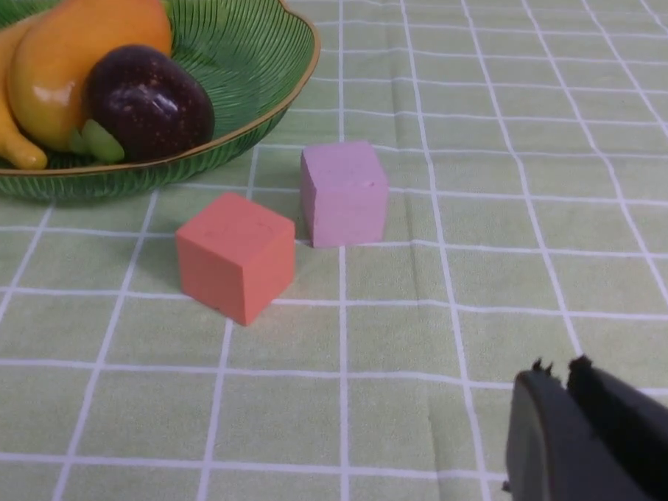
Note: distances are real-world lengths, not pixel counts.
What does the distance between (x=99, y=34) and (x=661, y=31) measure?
0.398 m

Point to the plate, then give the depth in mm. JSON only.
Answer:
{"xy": [255, 48], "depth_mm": 433}

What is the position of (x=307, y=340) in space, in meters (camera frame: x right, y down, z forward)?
(-0.011, 0.038, 0.277)

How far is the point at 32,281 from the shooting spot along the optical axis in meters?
0.293

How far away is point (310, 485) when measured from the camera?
0.755 feet

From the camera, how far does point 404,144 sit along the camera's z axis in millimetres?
385

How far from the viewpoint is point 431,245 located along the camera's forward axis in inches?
12.75

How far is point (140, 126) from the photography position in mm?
308

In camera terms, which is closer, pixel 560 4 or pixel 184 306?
pixel 184 306

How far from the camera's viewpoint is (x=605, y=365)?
0.912 ft

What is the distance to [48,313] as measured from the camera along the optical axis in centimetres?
28.0

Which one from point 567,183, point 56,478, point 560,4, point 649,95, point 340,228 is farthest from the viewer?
point 560,4

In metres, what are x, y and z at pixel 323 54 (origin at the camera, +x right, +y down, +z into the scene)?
(-0.007, -0.135, 0.463)

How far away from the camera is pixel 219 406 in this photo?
251mm

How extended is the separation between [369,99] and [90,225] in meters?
0.191

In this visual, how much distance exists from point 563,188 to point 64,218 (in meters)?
0.257

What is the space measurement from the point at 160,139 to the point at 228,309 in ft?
0.304

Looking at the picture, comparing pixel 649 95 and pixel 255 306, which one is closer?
pixel 255 306
